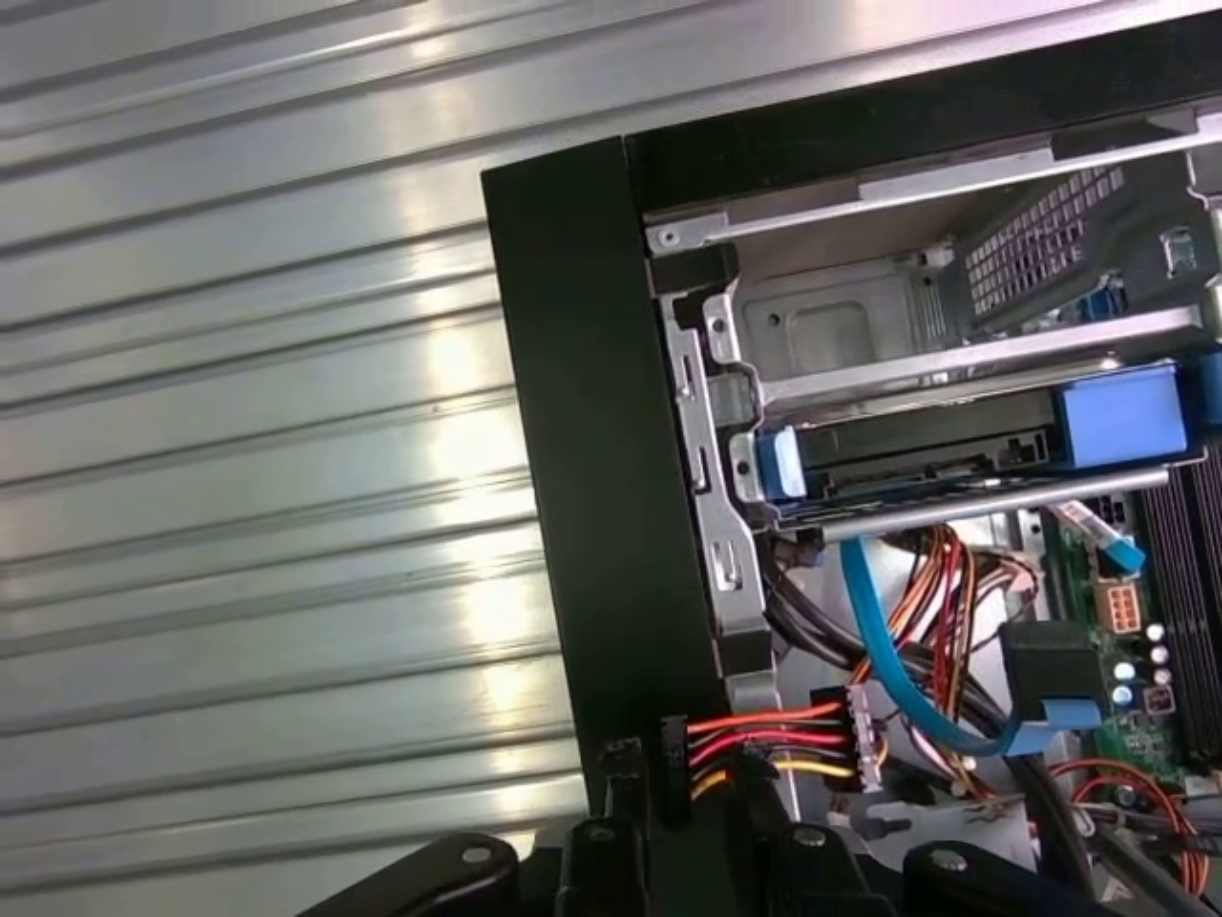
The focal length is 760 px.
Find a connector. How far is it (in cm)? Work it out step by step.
Location: (1117, 606)
Edges: (1117, 583), (1117, 633)
Apparent size = 633 - 583 = 50 px
True size ≈ 2.1 cm
Depth = focal length · true size / apparent size = 760 · 2.1 / 50 = 31.9 cm
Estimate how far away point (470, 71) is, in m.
0.359
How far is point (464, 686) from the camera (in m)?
0.357
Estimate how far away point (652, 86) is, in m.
0.351
